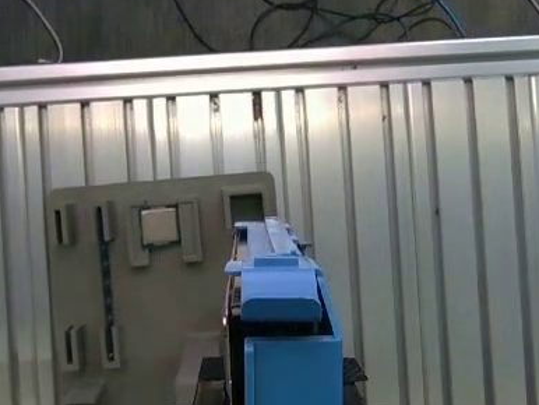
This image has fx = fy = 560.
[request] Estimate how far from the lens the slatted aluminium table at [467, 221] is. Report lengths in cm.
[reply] approximately 52 cm
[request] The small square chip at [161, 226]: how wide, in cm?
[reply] approximately 3 cm
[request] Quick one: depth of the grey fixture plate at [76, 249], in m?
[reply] approximately 0.50 m
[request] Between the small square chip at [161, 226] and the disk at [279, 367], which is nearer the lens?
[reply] the disk
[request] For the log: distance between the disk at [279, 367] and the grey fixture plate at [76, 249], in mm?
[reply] approximately 418 mm
